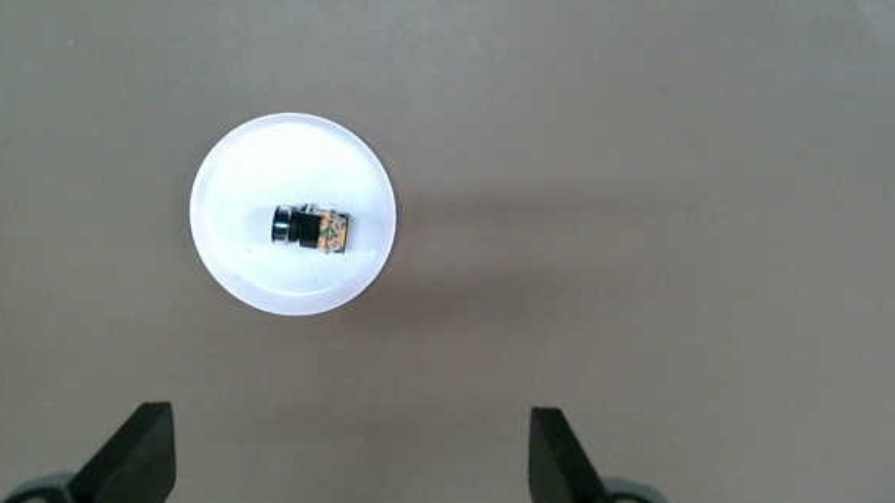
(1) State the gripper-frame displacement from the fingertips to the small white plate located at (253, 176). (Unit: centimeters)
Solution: left 11.8 centimeters; up 3.7 centimeters; forward 40.2 centimeters
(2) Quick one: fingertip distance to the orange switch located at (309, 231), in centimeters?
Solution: approximately 38.1 centimeters
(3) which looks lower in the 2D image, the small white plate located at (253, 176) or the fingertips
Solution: the fingertips
